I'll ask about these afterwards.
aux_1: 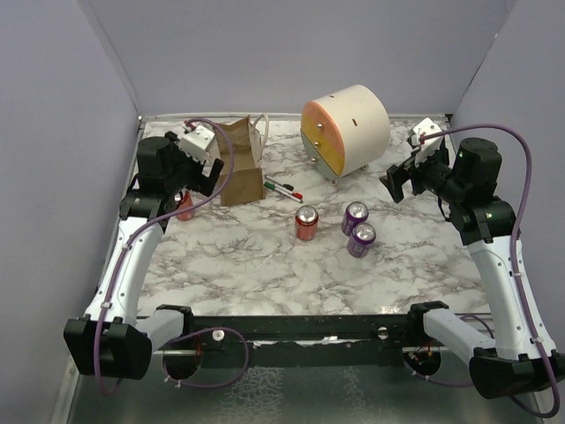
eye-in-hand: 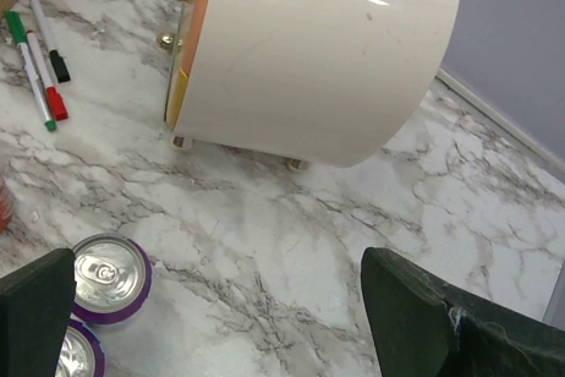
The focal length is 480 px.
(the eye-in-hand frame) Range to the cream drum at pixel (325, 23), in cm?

It's 30.5 cm away.

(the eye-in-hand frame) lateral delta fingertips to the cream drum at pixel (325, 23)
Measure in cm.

6.4 cm to the right or so.

